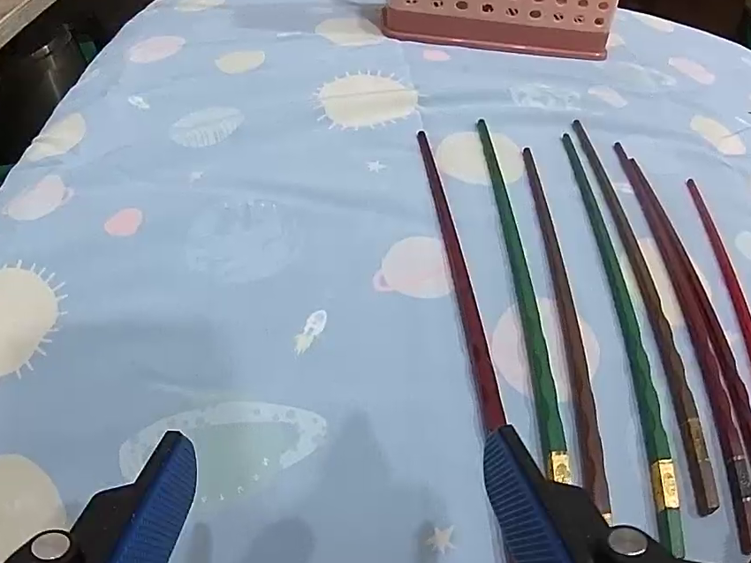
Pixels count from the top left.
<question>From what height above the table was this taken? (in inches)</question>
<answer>7.1 in</answer>
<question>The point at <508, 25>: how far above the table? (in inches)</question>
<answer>0.7 in</answer>
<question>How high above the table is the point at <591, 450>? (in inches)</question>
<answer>0.0 in</answer>
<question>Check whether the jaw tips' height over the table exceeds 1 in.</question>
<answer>Yes</answer>
